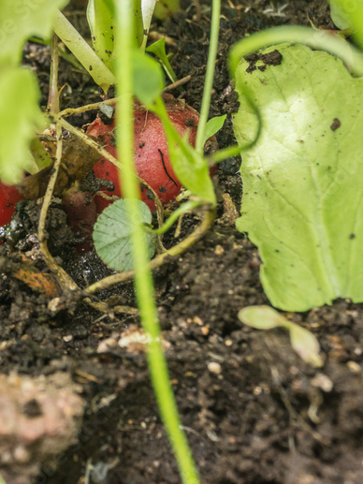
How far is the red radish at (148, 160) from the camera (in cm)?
38.1
